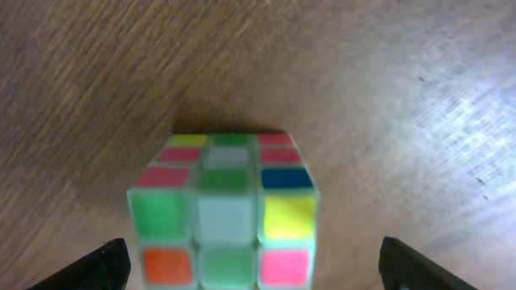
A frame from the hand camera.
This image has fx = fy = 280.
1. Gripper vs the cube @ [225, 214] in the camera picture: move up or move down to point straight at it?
Camera frame says up.
